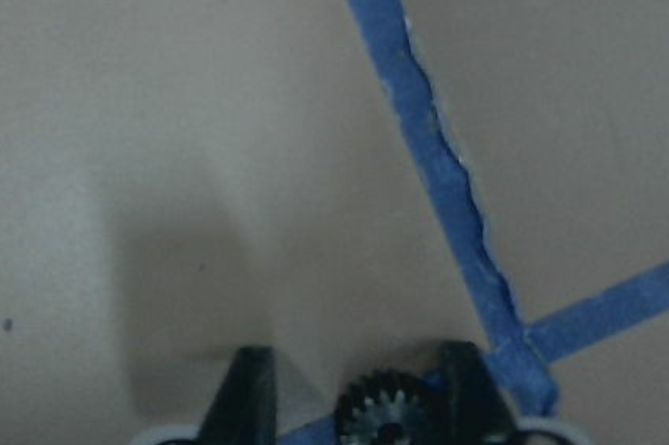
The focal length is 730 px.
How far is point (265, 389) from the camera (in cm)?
14.4
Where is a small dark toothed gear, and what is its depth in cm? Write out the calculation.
Location: (389, 431)
Opposite edges: (339, 441), (439, 423)
Apparent size = √((439 − 339)² + (441 − 423)²) = 102 px
Real size ≈ 2.1 cm
Depth = focal length × real size ÷ apparent size = 730 × 2.1 ÷ 102 = 15.0 cm
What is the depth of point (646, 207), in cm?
15.4
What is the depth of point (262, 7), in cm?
14.7
